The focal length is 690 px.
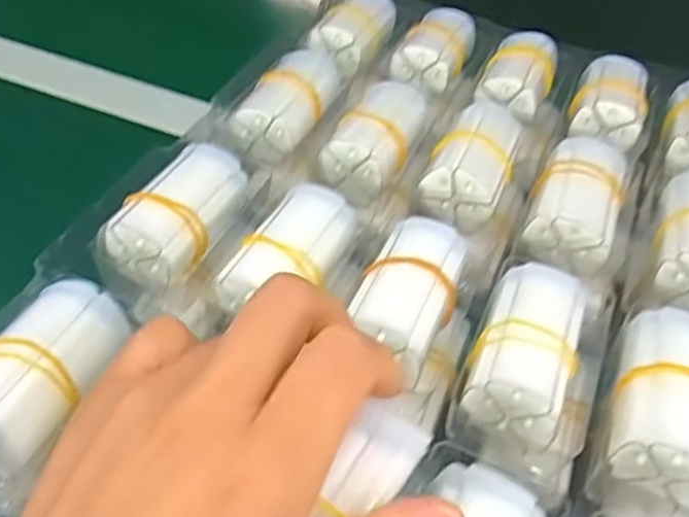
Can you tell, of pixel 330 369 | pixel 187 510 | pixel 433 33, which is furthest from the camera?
pixel 433 33

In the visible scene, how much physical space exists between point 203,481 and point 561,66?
36.1 centimetres

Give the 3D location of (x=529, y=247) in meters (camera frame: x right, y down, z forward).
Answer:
(0.084, -0.005, 0.321)

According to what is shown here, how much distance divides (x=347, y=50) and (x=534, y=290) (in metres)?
0.202

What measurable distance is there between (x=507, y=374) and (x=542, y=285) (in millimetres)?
50

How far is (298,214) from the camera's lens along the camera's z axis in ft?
0.961

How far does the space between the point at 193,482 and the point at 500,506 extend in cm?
10.7

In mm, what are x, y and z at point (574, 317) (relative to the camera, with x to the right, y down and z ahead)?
(89, 23, 276)

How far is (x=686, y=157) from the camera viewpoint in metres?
0.379

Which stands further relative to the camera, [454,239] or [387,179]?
[387,179]

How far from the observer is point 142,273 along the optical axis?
0.916 feet

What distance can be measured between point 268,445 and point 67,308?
0.405 feet

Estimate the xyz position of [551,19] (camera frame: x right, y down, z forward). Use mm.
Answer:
(348, -404, 1191)

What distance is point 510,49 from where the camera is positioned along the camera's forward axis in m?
0.415

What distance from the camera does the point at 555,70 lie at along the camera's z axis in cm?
42.5

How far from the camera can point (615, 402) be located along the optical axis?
0.262 m

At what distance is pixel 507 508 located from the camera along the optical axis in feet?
0.707

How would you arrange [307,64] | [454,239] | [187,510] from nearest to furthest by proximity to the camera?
[187,510]
[454,239]
[307,64]

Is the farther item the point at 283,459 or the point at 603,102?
the point at 603,102

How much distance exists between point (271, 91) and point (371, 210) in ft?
0.261

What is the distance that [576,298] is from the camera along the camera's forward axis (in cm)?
27.9

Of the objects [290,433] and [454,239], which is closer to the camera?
[290,433]

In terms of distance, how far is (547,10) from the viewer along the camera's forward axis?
1191 millimetres
